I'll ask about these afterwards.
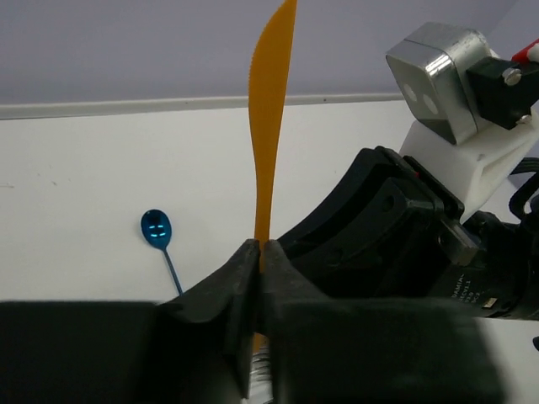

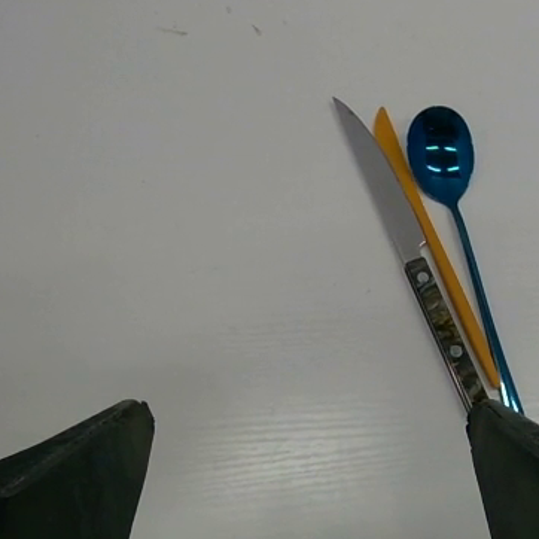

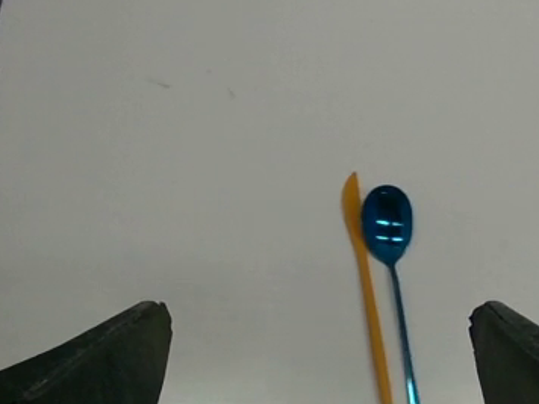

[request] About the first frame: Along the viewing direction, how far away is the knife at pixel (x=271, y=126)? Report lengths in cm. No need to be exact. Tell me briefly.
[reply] The distance from the camera to the knife at pixel (x=271, y=126) is 13 centimeters.
